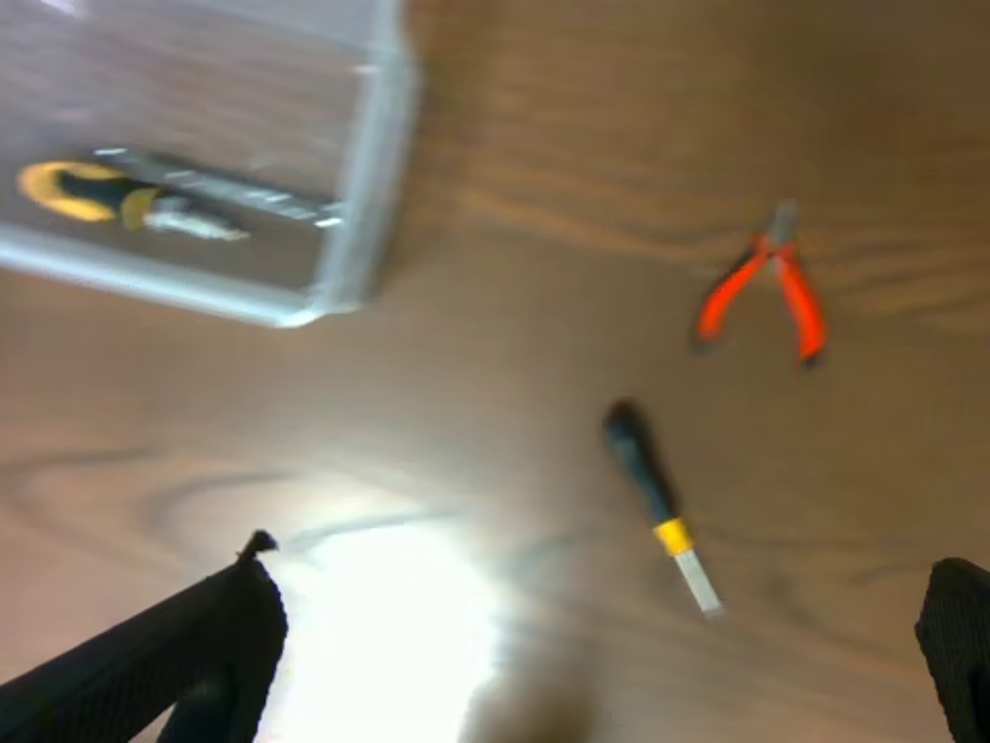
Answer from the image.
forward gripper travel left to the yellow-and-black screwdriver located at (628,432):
0.300 metres.
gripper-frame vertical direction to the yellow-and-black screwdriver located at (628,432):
Down.
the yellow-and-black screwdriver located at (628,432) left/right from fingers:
0.018 metres to the right.
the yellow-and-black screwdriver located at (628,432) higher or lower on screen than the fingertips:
Higher.
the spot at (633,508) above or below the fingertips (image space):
Above.
